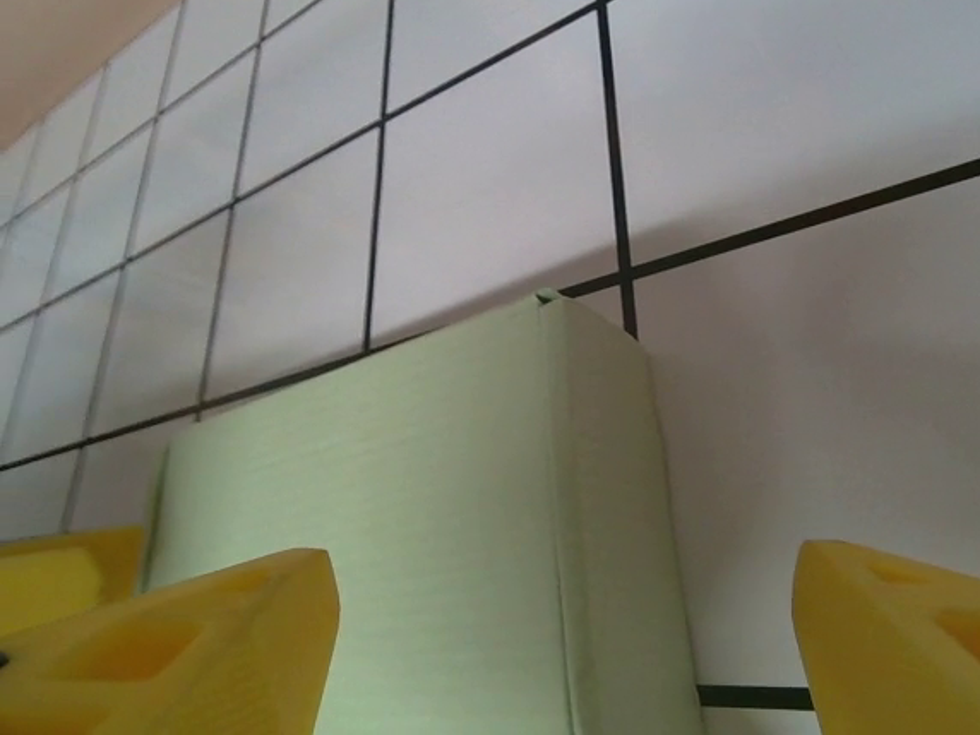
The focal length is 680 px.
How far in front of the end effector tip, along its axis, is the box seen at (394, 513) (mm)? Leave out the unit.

46

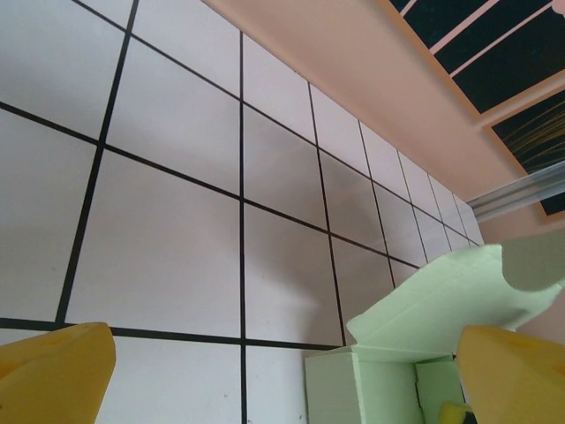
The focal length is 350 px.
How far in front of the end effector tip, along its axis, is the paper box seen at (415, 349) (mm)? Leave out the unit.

123

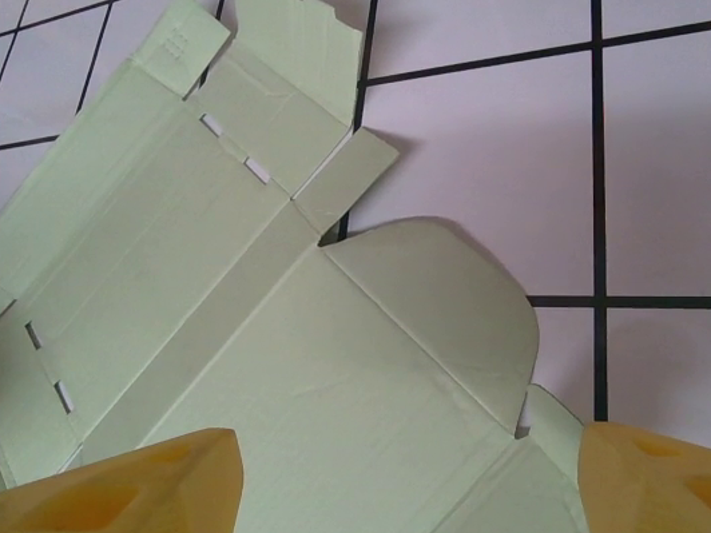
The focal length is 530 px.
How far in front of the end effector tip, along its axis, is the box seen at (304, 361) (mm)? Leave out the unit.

100

